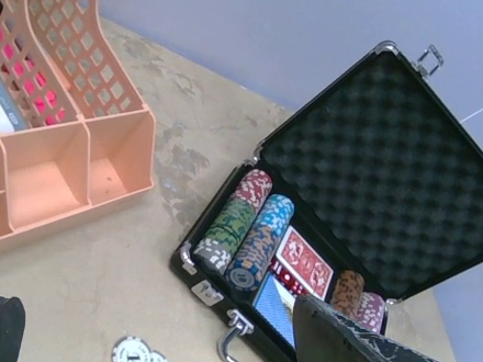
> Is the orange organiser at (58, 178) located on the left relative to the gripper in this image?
Yes
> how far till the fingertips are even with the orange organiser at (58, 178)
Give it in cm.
Approximately 24.8 centimeters
